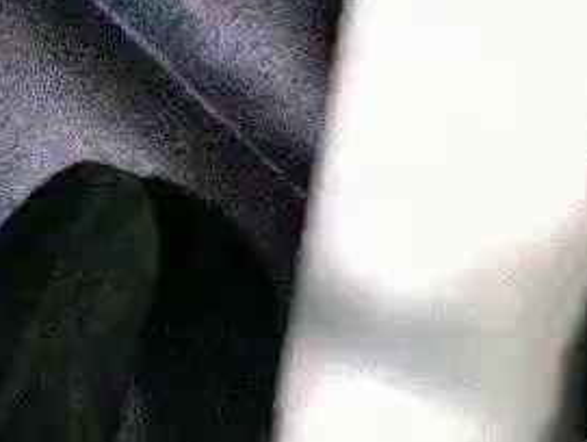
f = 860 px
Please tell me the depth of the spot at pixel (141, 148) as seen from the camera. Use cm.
11.3 cm
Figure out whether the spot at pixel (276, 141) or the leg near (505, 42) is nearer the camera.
The leg near (505, 42)
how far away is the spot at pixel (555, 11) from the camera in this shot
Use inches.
3.3 in
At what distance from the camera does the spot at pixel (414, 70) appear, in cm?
8.4 cm
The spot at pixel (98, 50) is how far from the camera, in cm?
11.4 cm
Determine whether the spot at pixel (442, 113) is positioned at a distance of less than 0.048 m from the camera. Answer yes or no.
No
